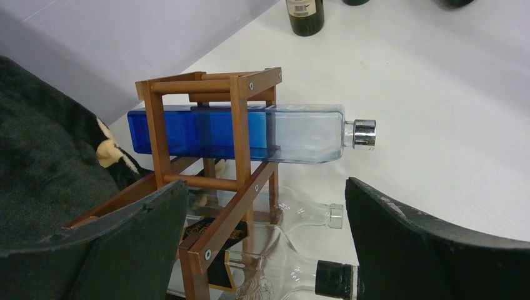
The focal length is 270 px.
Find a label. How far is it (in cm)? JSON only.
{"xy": [221, 282], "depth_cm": 23.8}
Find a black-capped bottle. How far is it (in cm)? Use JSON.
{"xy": [304, 20], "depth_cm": 55.8}
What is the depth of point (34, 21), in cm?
44.8
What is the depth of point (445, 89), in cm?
45.2
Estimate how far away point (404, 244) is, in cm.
8.5
